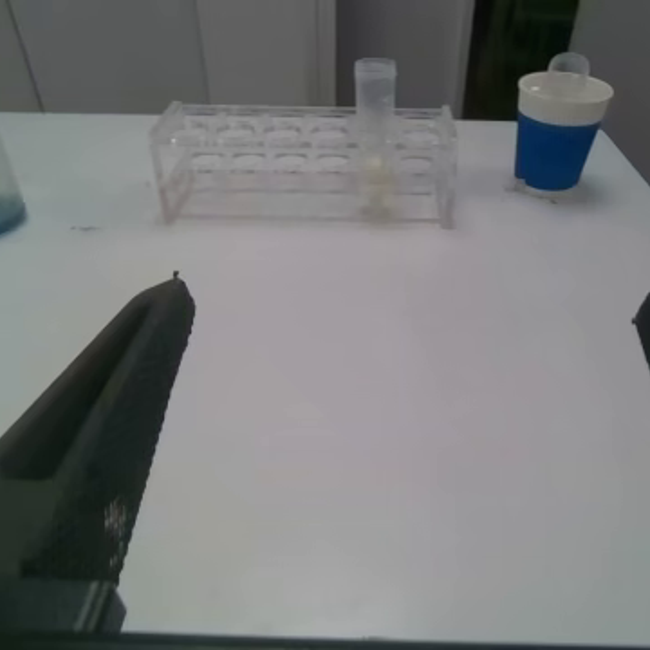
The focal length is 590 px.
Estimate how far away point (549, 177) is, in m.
0.52
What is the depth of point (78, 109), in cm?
138.9
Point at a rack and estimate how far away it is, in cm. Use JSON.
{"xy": [307, 163], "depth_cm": 48.3}
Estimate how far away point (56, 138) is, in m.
0.61
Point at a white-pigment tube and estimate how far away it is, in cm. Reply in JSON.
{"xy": [374, 134], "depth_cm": 46.4}
